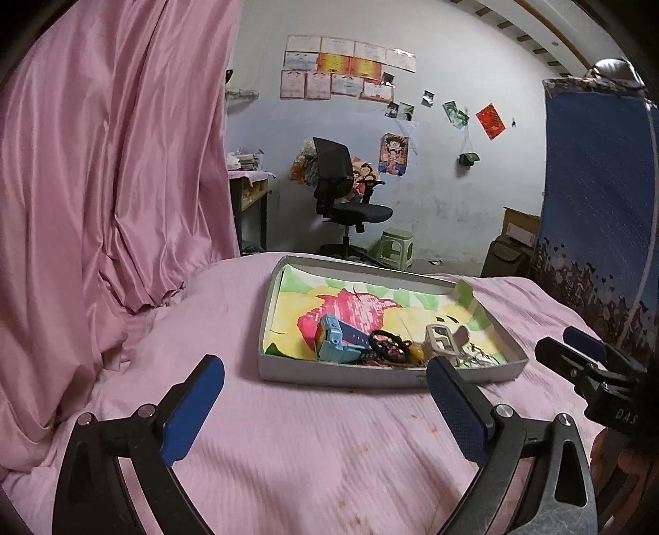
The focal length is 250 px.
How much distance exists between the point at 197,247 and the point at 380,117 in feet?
6.10

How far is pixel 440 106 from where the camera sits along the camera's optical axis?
1.72 metres

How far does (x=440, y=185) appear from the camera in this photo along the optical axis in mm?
2057

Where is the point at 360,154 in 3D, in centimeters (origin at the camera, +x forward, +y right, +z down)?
(188.8, 28.6, -110.1)

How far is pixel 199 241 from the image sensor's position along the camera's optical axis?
30.94 inches

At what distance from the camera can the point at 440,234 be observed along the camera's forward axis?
2.26 meters

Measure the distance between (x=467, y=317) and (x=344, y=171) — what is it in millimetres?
1662

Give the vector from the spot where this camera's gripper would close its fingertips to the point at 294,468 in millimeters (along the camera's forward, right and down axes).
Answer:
(16, -22, 95)

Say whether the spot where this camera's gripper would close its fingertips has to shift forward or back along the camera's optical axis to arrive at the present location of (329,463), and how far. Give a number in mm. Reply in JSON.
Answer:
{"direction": "forward", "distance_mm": 25}

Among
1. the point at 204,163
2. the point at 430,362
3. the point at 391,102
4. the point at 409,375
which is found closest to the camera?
the point at 430,362

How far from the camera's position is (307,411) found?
0.661 feet

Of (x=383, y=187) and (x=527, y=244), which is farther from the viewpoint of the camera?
(x=383, y=187)

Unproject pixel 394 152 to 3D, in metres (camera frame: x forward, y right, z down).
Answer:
(1.906, 0.593, -1.151)

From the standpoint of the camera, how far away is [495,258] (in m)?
1.36

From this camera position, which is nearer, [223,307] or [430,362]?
[430,362]

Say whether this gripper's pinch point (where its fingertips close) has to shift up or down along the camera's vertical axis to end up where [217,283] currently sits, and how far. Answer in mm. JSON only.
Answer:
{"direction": "up", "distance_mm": 40}

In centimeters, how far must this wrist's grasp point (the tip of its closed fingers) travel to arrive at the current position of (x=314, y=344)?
15.3

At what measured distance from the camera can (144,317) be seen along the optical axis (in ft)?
1.49

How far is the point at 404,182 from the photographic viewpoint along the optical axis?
2.02 meters

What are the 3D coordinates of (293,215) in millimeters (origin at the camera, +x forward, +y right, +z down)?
(2045, -271, -598)

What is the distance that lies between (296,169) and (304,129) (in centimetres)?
34.6

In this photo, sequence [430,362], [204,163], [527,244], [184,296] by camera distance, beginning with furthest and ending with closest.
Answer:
[527,244]
[204,163]
[184,296]
[430,362]

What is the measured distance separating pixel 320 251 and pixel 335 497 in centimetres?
205.7

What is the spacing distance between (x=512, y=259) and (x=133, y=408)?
1713 mm

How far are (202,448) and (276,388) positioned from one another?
9.2 cm

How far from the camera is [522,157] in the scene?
1946 mm

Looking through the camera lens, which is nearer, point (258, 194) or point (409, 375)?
point (409, 375)
